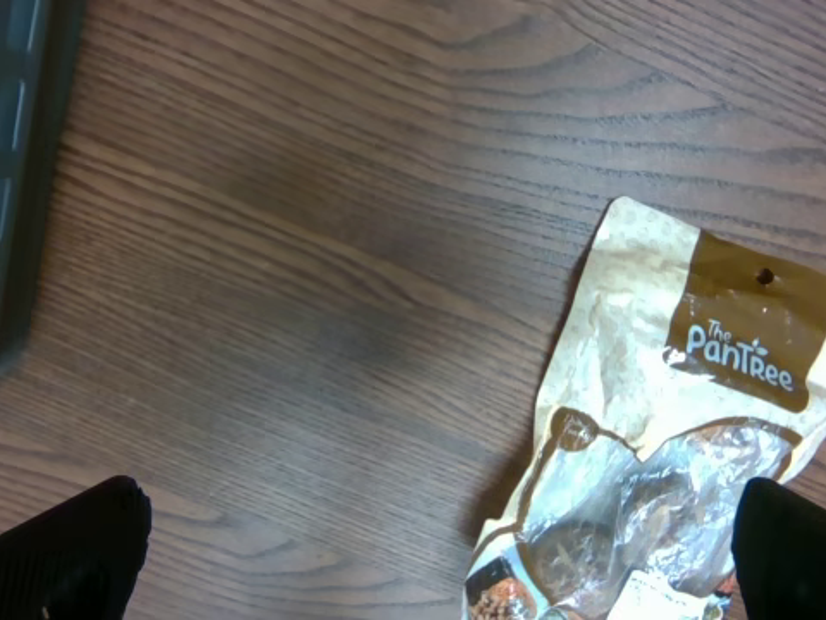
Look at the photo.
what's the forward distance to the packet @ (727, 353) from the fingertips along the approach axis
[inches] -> 5.7
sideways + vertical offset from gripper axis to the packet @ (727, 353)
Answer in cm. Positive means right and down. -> +13.2, +5.4
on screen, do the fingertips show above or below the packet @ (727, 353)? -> below
